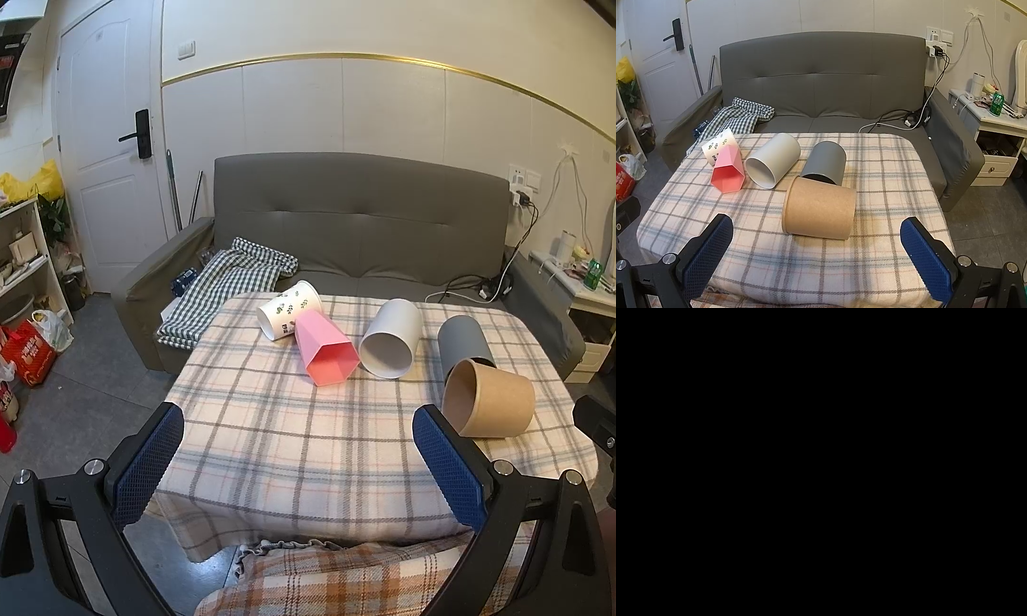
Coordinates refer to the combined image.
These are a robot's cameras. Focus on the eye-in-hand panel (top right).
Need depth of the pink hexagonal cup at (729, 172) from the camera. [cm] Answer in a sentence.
From the viewpoint of this photo, the pink hexagonal cup at (729, 172) is 34.8 centimetres away.
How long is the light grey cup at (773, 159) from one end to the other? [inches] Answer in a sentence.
Measured along its longest side, the light grey cup at (773, 159) is about 4.6 inches.
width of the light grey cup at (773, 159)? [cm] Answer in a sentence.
The light grey cup at (773, 159) has a width of 6.7 centimetres.
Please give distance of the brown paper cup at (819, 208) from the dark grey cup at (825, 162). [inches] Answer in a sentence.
The Euclidean distance from the brown paper cup at (819, 208) to the dark grey cup at (825, 162) measures 3.8 inches.
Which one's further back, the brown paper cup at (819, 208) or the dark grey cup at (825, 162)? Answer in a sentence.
Between the brown paper cup at (819, 208) and the dark grey cup at (825, 162), the greater distance from the camera belongs to the dark grey cup.
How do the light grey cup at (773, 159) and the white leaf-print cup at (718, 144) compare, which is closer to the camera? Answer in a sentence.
In the depth comparison of the light grey cup at (773, 159) and the white leaf-print cup at (718, 144), the closer one is the light grey cup.
